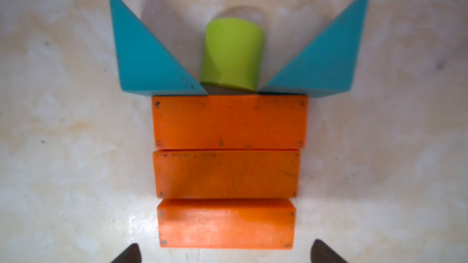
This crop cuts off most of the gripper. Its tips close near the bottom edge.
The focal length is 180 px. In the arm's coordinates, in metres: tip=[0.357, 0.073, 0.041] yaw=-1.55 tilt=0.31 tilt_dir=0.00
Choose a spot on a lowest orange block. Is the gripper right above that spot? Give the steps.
Lowest orange block: pixel (226, 223)
Spot straight below the gripper: (222, 236)
Error right in the picture ≈ 0.003 m
Error up in the picture ≈ 0.008 m
Picture right, in the arm's axes = (cos(yaw), sin(yaw)) = (cos(-1.55), sin(-1.55)) = (0.021, -1.000)
Picture up, in the arm's axes = (-sin(yaw), cos(yaw)) = (1.000, 0.021)
Move = error right · picture right + error up · picture up = 0.003 · (0.021, -1.000) + 0.008 · (1.000, 0.021) = (0.008, -0.003) m
New position = tip + move = (0.357, 0.073) + (0.008, -0.003) = (0.365, 0.070) m
Distance to move = √(0.008² + (-0.003)²) = 0.009 m
Lined up (within 0.02 m)? 0.009 < 0.02, so yes
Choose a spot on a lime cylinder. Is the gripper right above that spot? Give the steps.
Lime cylinder: pixel (233, 53)
Spot straight below the gripper: (222, 236)
Error right in the picture ≈ 0.005 m
Error up in the picture ≈ 0.100 m
Picture right, in the arm's axes = (cos(yaw), sin(yaw)) = (cos(-1.55), sin(-1.55)) = (0.021, -1.000)
Picture up, in the arm's axes = (-sin(yaw), cos(yaw)) = (1.000, 0.021)
Move = error right · picture right + error up · picture up = 0.005 · (0.021, -1.000) + 0.100 · (1.000, 0.021) = (0.100, -0.003) m
New position = tip + move = (0.357, 0.073) + (0.100, -0.003) = (0.457, 0.070) m
Distance to move = √(0.100² + (-0.003)²) = 0.100 m
Lined up (within 0.02 m)? 0.100 ≥ 0.02, so no
